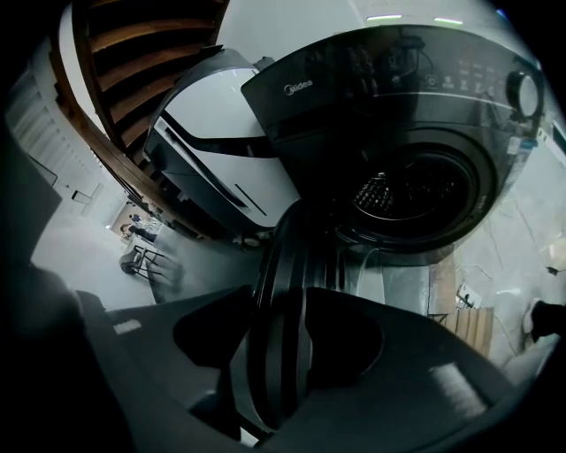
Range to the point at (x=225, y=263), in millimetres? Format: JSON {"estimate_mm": 1435}
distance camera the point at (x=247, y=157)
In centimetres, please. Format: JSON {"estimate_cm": 46.5}
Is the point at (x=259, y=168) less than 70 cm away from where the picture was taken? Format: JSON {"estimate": true}
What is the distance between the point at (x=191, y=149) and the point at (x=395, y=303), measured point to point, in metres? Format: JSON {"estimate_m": 1.160}
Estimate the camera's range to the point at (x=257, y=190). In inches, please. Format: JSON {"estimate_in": 22.9}
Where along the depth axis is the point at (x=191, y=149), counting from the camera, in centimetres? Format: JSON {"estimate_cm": 42.8}
